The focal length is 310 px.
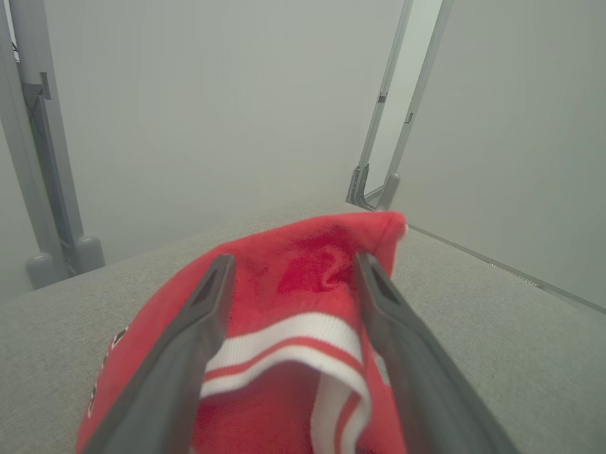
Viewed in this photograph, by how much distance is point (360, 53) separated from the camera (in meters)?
0.86

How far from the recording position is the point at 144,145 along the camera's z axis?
527mm

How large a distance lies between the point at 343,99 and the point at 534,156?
0.53 meters

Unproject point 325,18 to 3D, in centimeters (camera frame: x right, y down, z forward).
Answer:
(5.1, -48.2, 70.5)

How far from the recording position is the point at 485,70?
0.84 metres

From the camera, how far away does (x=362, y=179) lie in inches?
44.39

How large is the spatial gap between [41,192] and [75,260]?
13.7 centimetres

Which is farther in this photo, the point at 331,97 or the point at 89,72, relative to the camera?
the point at 331,97

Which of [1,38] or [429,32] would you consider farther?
[429,32]

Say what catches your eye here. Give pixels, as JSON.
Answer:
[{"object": "cloth", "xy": [305, 283]}]

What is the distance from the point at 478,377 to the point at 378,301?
242 millimetres

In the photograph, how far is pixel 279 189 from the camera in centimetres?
87.0

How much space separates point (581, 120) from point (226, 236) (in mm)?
887

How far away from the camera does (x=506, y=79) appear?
0.81 m

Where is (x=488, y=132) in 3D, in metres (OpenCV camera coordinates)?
(0.519, -0.264, 0.871)

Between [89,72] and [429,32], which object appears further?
[429,32]

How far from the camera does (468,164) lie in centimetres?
92.7

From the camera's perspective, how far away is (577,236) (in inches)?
31.89
